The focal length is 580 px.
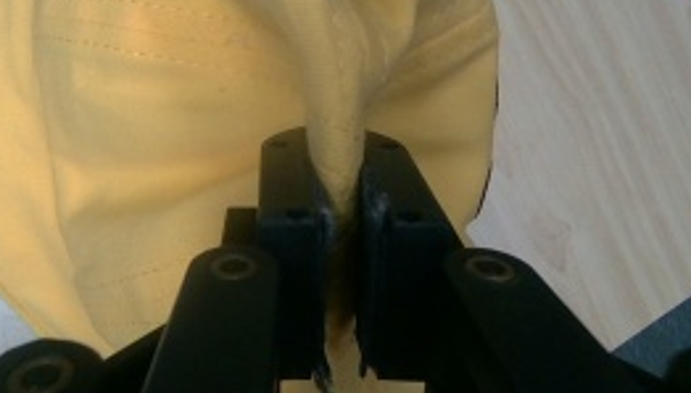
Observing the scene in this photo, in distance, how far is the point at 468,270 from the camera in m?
0.08

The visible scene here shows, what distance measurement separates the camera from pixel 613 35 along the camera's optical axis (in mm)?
381

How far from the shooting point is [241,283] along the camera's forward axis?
7.0 centimetres

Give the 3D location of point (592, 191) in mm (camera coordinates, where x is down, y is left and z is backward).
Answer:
(-4, -152, -382)

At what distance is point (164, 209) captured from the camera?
0.420 feet

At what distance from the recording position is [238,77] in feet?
0.39

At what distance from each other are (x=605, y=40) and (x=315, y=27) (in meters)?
0.35

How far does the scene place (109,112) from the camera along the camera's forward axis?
123 mm

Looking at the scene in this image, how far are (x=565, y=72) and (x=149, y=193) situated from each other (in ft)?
1.02

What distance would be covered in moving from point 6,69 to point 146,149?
9.1 cm

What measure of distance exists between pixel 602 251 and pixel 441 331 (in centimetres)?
34.0

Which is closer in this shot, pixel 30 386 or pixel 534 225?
pixel 30 386

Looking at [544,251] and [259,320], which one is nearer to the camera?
[259,320]

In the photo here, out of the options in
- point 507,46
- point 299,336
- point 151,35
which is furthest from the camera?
point 507,46

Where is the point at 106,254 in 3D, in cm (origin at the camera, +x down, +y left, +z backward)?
(1.4, 5.7, -13.2)

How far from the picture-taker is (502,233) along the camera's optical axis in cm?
36.3

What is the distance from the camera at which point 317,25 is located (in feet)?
0.28

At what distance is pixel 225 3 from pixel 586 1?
32.6 cm

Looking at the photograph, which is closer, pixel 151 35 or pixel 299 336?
pixel 299 336

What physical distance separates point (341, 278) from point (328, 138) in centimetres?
2.3

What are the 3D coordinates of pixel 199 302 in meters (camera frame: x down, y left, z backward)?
(0.012, 0.017, -0.067)

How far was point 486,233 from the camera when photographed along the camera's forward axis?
14.15 inches

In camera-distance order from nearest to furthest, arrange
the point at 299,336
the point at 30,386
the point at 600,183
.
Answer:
the point at 30,386 → the point at 299,336 → the point at 600,183
